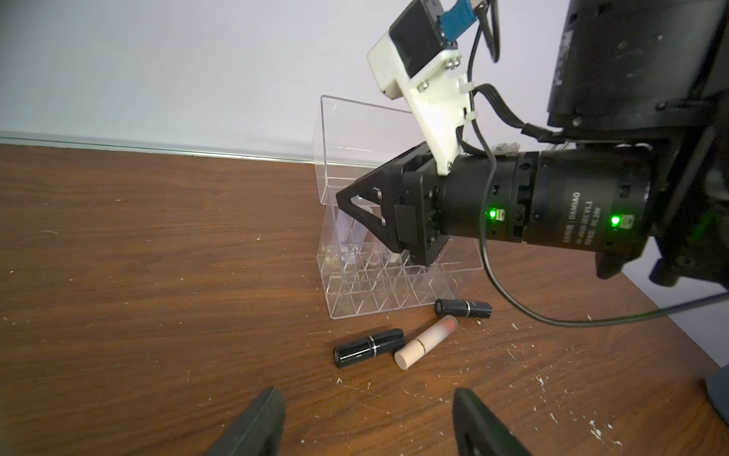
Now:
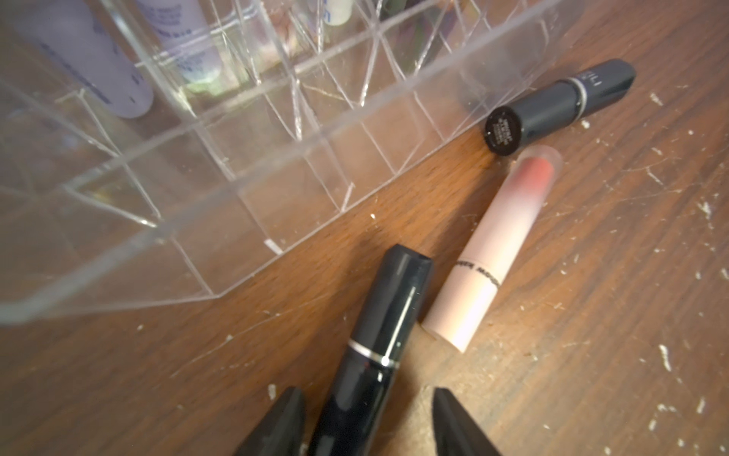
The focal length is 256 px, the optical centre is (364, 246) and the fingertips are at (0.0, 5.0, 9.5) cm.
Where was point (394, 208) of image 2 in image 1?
[395, 318]
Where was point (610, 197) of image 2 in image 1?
[487, 353]
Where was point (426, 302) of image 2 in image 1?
[399, 346]
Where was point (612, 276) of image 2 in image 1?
[485, 385]
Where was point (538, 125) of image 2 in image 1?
[450, 309]
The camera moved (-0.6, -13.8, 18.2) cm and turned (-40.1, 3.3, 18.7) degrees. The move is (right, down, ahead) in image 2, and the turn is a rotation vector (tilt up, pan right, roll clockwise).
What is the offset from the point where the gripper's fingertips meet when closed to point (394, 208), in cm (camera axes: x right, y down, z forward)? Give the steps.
Same point in image 1: (395, 318)
Lens distortion: small, but non-square pixels can throw off triangulation
Depth by eye: about 11.8 cm
Right of the camera = (x - centre x) * depth / focal length = (394 - 364) * 11.8 / 256 = 1.4 cm
Down from the camera = (y - centre y) * depth / focal length = (208 - 246) * 11.8 / 256 = -1.8 cm
Offset = (right, down, depth) - fingertips = (1.4, -1.8, 11.8) - (0.0, 5.0, 9.5) = (1.4, -6.8, 2.3) cm
Between the fingers? no
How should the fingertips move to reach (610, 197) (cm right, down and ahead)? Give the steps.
Same point in image 1: (487, 353)
Lens distortion: small
Corrected for the turn = (487, 353) rotated by (40.1, -3.3, -18.7) degrees = (468, 125)
Shift in x = 468 - 610 = -142 px
Pixels from centre = 468 - 364 = 104 px
Depth = (focal length * move right - pixels from centre * move ahead) / shift = (256 * (-0.6) - 104 * 18.2) / (-142) = (-153.6 - 1892.8) / (-142) = -2046.4 / (-142) = 14.4 cm
Right of the camera = (x - centre x) * depth / focal length = (610 - 364) * 14.4 / 256 = 13.8 cm
Down from the camera = (y - centre y) * depth / focal length = (197 - 246) * 14.4 / 256 = -2.8 cm
Offset = (right, down, depth) - fingertips = (13.8, -2.8, 14.4) - (0.0, 5.0, 9.5) = (13.8, -7.8, 4.9) cm
Between the fingers? no
